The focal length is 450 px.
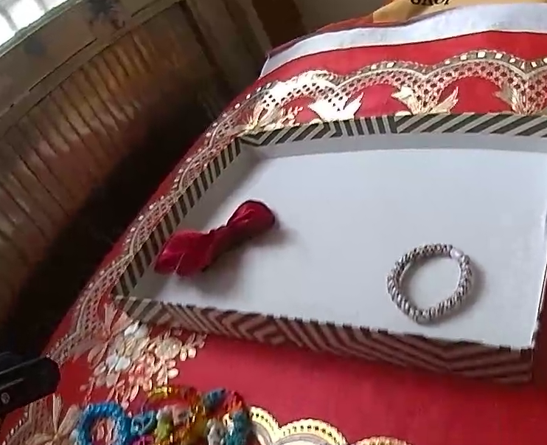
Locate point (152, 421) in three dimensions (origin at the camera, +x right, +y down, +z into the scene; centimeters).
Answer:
(-9.0, 13.1, 29.0)

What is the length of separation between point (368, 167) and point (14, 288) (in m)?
0.47

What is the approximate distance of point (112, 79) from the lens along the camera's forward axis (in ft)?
2.19

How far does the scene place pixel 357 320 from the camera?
27.5 cm

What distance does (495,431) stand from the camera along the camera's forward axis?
184mm

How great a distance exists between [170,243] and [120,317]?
87 mm

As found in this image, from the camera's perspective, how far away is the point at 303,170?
1.472 ft

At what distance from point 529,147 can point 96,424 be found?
0.42 metres

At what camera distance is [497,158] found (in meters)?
0.34

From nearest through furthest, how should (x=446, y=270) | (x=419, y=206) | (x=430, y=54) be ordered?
(x=446, y=270) → (x=419, y=206) → (x=430, y=54)

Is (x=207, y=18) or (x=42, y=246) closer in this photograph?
(x=42, y=246)

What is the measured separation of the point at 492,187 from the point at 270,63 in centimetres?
44.9

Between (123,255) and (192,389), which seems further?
(123,255)

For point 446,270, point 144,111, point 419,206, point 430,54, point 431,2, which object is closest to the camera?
point 446,270

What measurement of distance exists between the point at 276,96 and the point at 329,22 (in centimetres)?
44.0

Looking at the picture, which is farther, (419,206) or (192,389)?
(419,206)

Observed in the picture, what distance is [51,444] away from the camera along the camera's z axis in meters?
0.34

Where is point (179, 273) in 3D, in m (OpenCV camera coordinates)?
(-0.077, 0.038, 0.370)

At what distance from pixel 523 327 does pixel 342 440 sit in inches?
4.68

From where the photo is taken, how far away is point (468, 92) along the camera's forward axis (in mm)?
427

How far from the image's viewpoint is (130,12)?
2.195 ft

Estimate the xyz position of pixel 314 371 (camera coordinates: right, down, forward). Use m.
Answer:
(0.024, 0.089, 0.262)

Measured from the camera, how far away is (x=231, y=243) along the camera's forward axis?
0.39 meters
